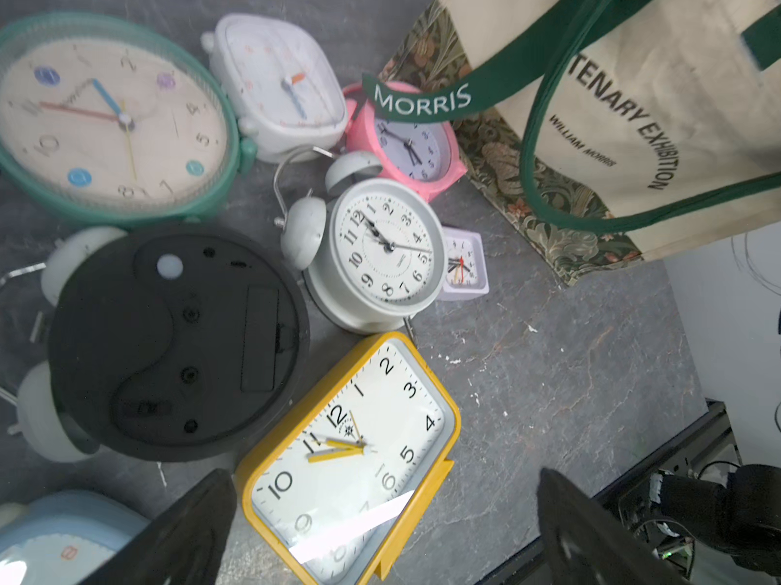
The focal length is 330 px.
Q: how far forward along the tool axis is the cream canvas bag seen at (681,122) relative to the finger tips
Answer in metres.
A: Roughly 0.196 m
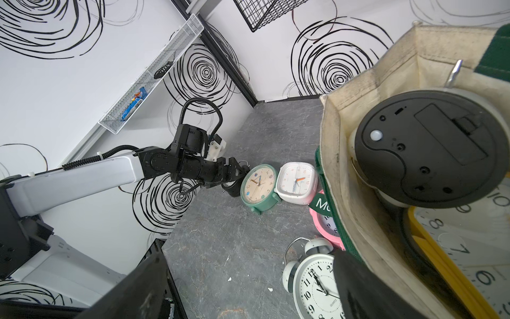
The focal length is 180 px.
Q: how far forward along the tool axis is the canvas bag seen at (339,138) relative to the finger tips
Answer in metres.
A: Roughly 0.145 m
